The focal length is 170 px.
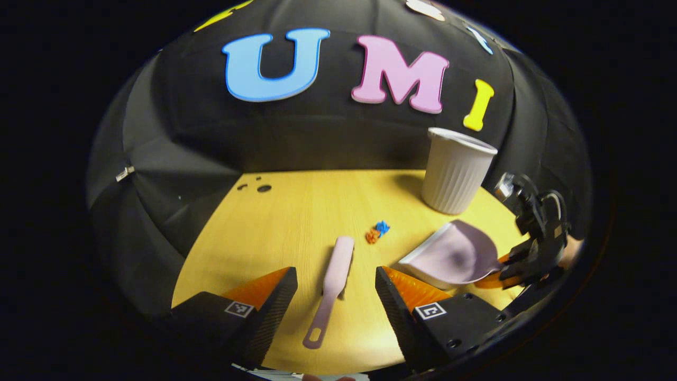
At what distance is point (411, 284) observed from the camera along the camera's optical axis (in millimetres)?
106

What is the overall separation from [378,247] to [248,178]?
20.49 inches

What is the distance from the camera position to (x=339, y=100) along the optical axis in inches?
17.51

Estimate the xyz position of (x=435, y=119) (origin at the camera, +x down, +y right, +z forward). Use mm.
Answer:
(-316, 371, 510)

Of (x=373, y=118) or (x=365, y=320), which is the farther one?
(x=373, y=118)

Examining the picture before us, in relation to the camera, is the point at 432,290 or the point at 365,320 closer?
the point at 432,290

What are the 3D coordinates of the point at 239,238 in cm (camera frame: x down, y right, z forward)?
(12.2, -23.3, 33.9)

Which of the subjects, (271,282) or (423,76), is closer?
(271,282)

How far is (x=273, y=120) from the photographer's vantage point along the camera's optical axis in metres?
0.45

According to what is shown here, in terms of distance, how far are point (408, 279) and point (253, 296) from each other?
120 millimetres

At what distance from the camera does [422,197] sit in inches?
20.35

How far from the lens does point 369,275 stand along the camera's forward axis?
0.932ft

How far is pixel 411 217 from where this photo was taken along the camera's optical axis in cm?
43.2

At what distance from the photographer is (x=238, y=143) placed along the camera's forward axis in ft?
1.54

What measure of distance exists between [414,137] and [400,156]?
4.02 inches

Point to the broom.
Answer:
(332, 282)

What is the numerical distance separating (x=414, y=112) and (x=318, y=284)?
63.4 centimetres

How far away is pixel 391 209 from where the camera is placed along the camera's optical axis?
462 millimetres
